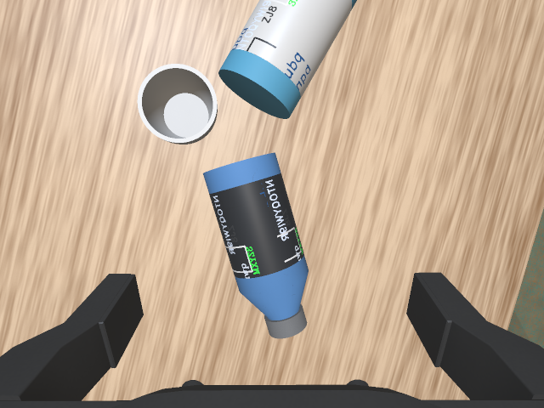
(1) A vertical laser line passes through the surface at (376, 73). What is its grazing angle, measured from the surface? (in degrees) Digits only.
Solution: 90
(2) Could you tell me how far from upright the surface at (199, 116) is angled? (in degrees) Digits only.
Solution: 90
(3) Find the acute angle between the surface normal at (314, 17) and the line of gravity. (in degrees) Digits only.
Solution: 21
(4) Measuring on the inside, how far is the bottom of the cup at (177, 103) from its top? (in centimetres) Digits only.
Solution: 3.8
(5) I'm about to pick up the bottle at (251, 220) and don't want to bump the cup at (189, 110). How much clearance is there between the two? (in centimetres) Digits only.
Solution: 2.2
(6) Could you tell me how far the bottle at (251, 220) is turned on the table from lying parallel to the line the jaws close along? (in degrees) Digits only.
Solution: 74
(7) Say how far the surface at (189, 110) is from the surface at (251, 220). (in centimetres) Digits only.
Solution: 10.3
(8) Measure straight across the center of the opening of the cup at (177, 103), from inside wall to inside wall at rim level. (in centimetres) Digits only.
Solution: 4.5
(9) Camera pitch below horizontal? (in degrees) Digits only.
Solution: 82
